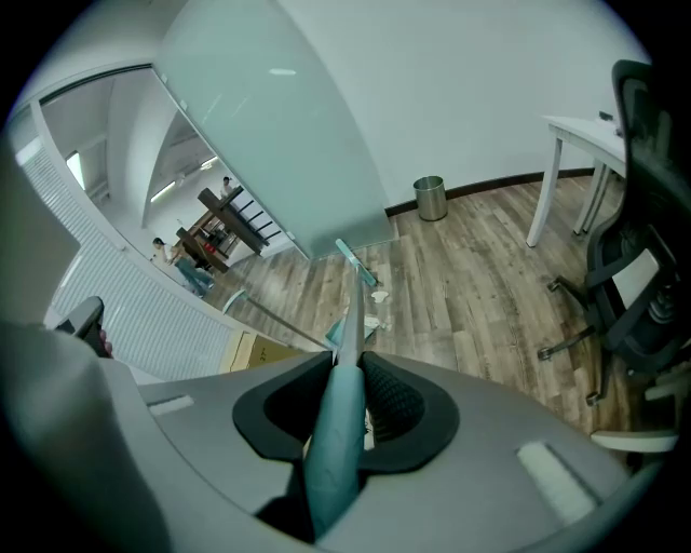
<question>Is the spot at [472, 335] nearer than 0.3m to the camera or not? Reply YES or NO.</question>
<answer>NO</answer>
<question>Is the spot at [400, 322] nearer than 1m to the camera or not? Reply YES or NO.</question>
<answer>YES</answer>
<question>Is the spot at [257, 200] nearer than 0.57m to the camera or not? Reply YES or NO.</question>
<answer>NO</answer>
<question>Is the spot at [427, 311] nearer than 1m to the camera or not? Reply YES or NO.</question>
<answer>YES</answer>
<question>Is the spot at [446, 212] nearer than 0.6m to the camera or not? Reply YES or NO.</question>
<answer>NO</answer>
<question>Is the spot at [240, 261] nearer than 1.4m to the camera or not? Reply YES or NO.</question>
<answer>NO</answer>
